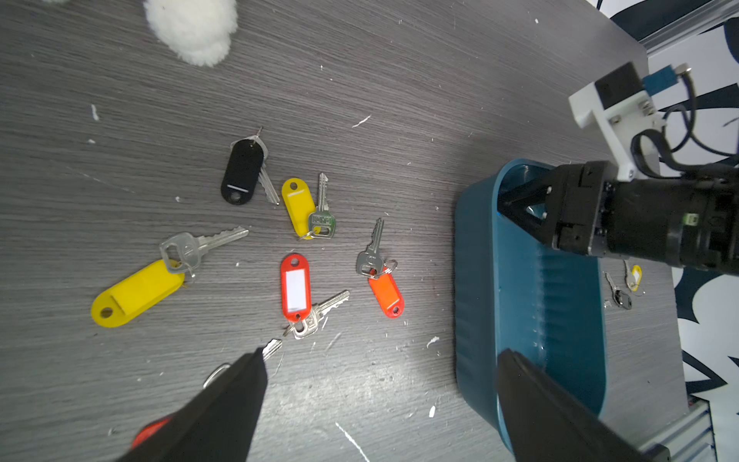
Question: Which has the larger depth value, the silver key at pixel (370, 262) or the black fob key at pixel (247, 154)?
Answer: silver key

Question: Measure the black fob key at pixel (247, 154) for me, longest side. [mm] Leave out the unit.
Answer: 49

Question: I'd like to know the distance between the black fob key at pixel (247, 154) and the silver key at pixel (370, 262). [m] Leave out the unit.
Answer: 0.131

